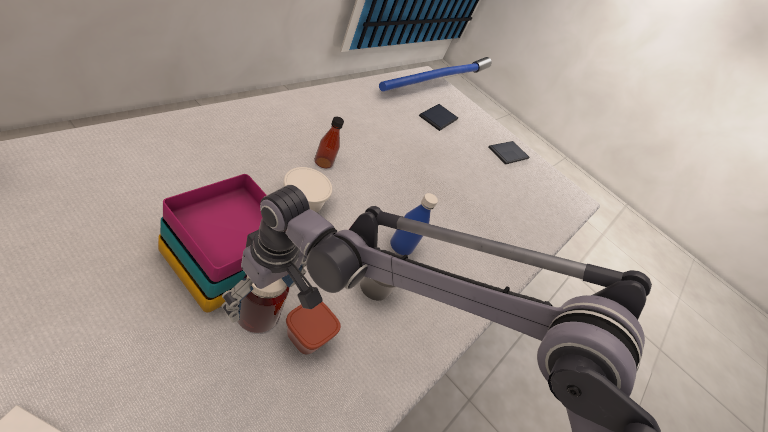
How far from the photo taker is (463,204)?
4.361ft

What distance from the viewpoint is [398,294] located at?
3.281ft

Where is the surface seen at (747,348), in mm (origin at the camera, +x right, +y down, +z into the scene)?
(2267, 826, 2669)

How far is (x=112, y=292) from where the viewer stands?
0.768 meters

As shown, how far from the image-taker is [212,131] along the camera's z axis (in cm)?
114.0

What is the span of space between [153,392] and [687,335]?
2881mm

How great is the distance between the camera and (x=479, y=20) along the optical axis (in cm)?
366.3

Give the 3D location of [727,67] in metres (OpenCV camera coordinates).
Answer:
(2.187, -0.945, 2.725)

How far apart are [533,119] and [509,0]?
3.189ft

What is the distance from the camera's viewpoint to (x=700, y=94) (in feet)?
9.384

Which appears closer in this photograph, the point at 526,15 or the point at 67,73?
the point at 67,73

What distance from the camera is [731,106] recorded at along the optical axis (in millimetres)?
2778

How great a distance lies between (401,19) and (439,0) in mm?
398

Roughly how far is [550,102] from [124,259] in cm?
343.0

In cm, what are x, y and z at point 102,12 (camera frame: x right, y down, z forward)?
(-113.5, -82.1, 172.6)

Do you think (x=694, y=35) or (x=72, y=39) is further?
(x=694, y=35)

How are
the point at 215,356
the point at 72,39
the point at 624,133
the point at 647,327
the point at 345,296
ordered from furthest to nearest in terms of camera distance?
the point at 624,133 → the point at 647,327 → the point at 72,39 → the point at 345,296 → the point at 215,356

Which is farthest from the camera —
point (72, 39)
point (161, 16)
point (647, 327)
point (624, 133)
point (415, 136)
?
point (624, 133)

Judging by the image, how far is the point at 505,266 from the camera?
1205 millimetres

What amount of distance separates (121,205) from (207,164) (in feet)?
0.735

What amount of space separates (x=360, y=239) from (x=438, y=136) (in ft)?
3.613

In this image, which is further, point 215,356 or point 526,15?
point 526,15

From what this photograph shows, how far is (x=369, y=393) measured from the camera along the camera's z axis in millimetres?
815
